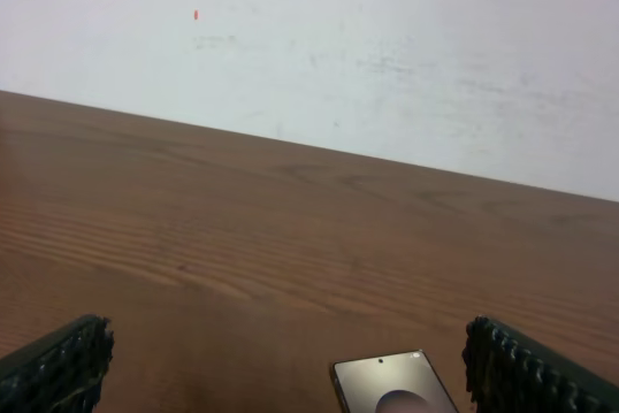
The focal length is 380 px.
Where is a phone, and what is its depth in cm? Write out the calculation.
Location: (389, 383)
Edges: (333, 381), (440, 381)
Size in the image = 440 − 333 = 107 px
Real size ≈ 7.8 cm
Distance = focal length × real size ÷ size in the image = 380 × 7.8 ÷ 107 = 27.7 cm
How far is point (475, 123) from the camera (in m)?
0.58
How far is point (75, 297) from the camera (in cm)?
29.6
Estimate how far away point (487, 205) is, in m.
0.54
